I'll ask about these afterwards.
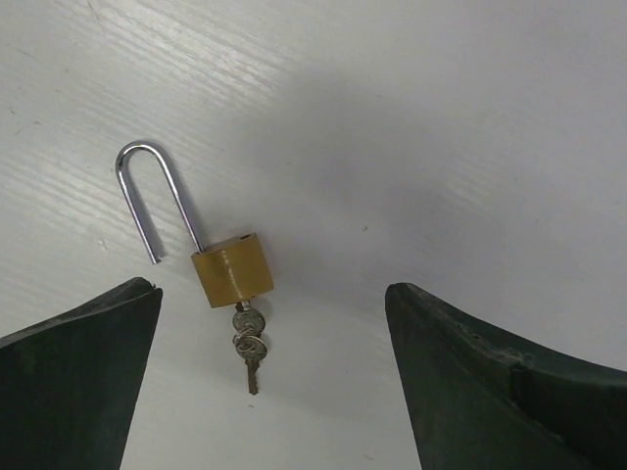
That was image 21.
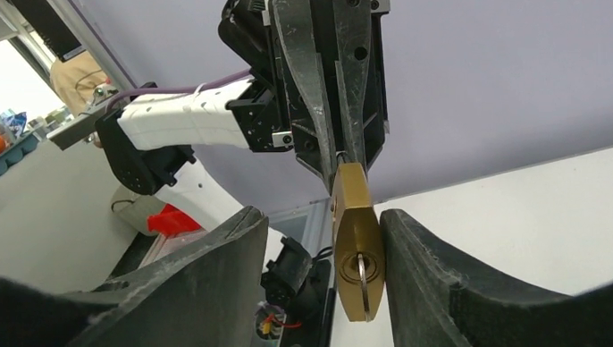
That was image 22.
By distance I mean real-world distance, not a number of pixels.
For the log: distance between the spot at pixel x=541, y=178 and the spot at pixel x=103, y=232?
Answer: Around 2548 millimetres
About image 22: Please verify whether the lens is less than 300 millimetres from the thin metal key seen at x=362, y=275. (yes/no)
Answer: Yes
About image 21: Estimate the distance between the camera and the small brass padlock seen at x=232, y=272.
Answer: Around 180 millimetres
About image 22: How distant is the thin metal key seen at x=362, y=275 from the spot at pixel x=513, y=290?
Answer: Around 59 millimetres
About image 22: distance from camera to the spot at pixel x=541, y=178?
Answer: Around 667 millimetres
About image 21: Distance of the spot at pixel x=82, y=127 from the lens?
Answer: Around 170 millimetres
